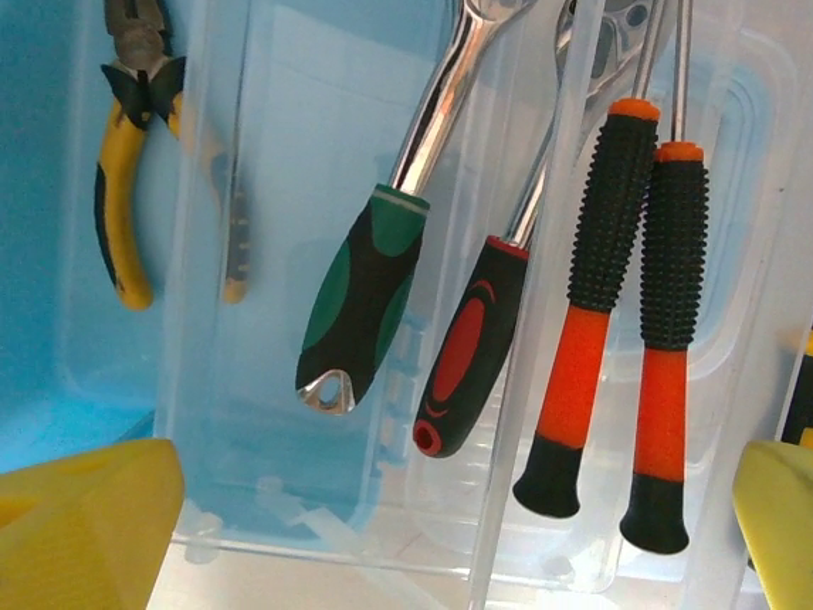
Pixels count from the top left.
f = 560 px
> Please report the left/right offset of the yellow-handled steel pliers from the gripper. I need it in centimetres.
left 12.1
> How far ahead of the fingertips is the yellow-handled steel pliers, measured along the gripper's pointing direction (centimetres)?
15.3
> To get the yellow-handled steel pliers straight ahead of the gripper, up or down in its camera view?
up
